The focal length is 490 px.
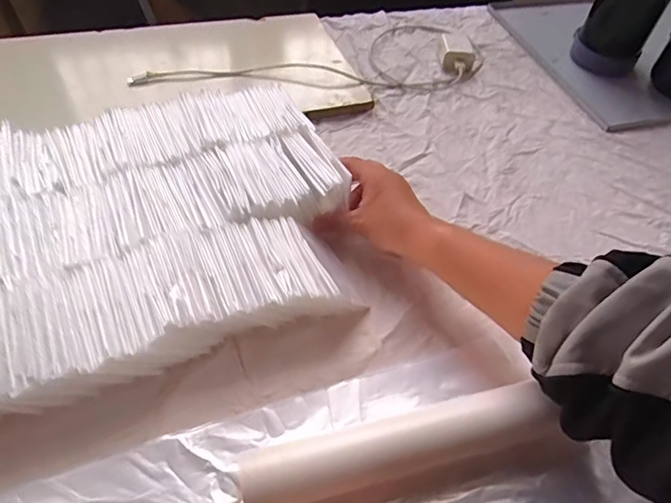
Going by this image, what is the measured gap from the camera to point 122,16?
1416 millimetres

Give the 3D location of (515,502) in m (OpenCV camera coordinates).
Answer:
(0.126, 0.175, 0.341)

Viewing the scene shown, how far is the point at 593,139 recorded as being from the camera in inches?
24.35

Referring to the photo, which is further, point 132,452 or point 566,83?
point 566,83

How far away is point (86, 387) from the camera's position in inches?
13.31

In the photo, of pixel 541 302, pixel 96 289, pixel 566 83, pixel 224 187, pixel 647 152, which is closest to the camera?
pixel 541 302

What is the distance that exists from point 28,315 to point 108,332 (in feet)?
0.185

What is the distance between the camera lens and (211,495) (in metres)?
0.324

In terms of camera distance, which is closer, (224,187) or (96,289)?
(96,289)

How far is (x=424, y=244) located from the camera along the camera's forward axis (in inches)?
15.85

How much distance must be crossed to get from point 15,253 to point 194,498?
0.231 m

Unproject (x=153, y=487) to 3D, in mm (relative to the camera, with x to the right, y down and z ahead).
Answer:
(-121, 156, 323)

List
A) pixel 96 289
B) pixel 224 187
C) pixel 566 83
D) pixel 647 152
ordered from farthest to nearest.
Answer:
pixel 566 83 → pixel 647 152 → pixel 224 187 → pixel 96 289

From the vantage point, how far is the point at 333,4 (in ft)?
7.023

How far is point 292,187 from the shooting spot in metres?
0.442

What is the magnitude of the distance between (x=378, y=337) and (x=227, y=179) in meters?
0.194

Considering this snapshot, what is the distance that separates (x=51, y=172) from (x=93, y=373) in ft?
0.682

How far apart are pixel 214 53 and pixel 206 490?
1811 mm

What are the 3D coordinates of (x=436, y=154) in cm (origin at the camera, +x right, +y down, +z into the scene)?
(11.8, -11.3, 56.8)

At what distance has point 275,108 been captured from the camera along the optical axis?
1.664ft

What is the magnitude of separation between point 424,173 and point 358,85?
167 mm

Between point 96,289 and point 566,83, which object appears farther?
point 566,83

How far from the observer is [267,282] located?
38.8 centimetres
